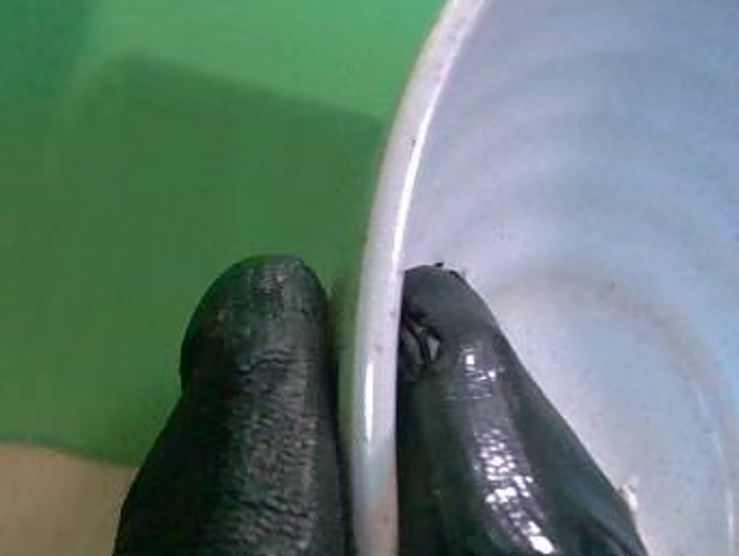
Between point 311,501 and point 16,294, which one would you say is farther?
point 16,294

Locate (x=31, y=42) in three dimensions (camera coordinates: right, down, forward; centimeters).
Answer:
(-11.2, -7.8, 27.8)

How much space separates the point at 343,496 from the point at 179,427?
0.014 m

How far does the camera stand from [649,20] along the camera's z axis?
0.439ft

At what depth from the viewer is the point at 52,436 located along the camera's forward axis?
35.4 cm

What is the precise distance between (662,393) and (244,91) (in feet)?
0.622

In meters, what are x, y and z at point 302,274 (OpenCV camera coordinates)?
(-0.006, 0.000, 0.081)

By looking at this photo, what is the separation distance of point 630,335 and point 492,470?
0.100m

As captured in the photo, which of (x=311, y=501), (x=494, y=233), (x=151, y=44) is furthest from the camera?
(x=151, y=44)

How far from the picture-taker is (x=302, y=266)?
0.269 ft

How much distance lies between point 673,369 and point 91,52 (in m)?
0.211

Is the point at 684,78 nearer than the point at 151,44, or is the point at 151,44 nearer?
the point at 684,78

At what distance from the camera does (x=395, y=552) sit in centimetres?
6.7

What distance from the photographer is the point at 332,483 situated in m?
0.064

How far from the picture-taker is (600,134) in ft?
0.475

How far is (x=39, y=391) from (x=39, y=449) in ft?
0.099

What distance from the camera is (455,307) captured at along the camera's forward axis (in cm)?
7.6

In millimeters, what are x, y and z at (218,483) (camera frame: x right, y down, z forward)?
(-10, 14, 60)

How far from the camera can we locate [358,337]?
0.072 metres

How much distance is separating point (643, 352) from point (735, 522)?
33 mm

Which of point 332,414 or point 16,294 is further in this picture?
point 16,294

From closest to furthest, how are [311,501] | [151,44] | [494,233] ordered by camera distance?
[311,501] → [494,233] → [151,44]

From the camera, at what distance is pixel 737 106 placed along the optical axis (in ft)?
0.493
